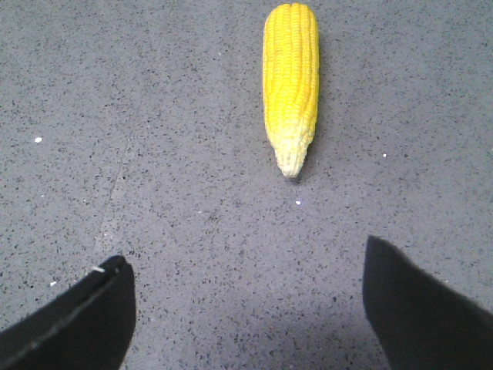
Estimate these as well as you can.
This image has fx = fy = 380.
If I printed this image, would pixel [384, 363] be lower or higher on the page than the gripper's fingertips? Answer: Lower.
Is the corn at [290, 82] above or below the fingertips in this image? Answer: Above.
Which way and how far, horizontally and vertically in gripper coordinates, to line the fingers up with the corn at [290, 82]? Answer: 3.2 cm right; 3.4 cm up.
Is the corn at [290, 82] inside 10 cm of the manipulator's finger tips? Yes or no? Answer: No.
